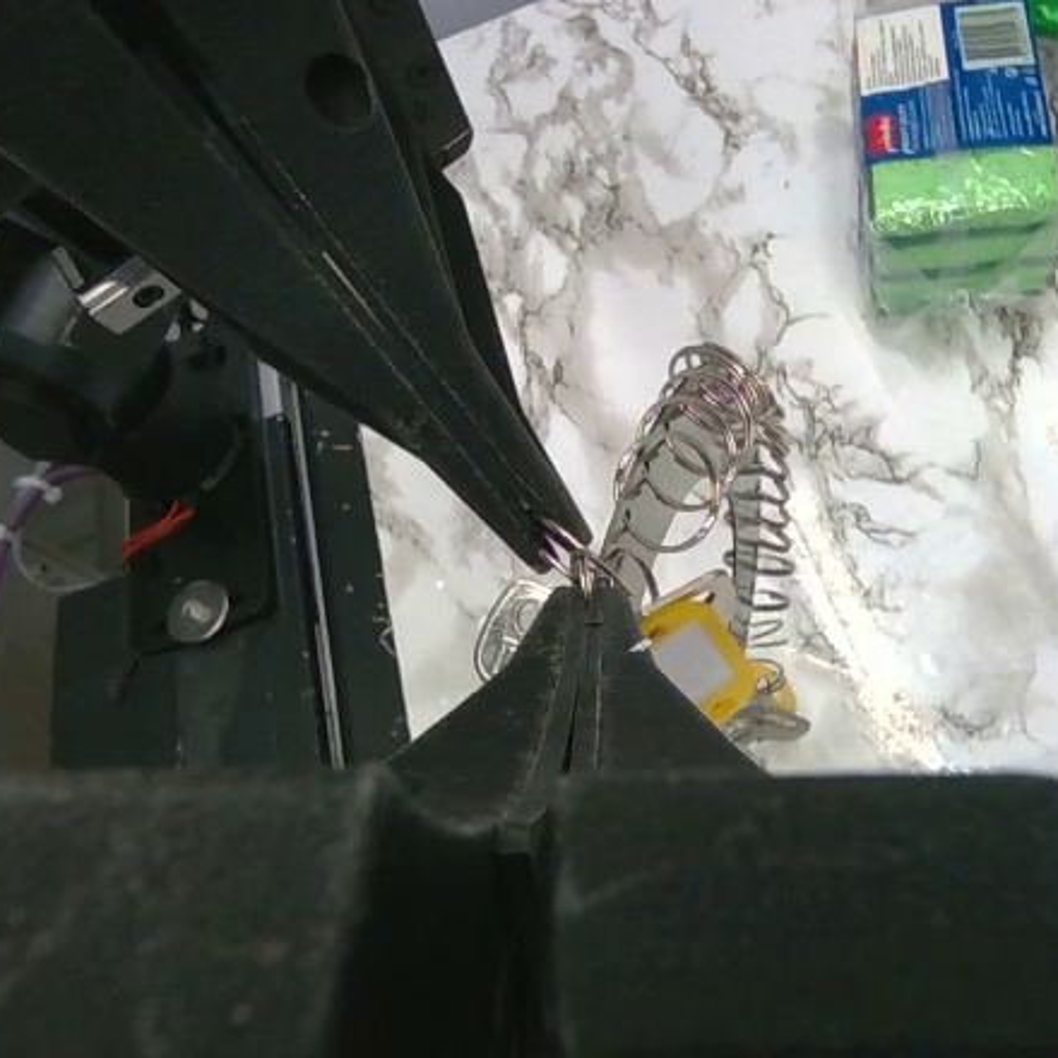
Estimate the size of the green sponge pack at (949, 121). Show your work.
Actual size ≈ 13.3 cm
Endpoints: (933, 4), (974, 297)
Size in the image = √((974 − 933)² + (297 − 4)²) = 296 px
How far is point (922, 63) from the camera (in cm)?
39.8
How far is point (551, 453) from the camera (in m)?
0.430
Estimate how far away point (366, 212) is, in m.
0.128
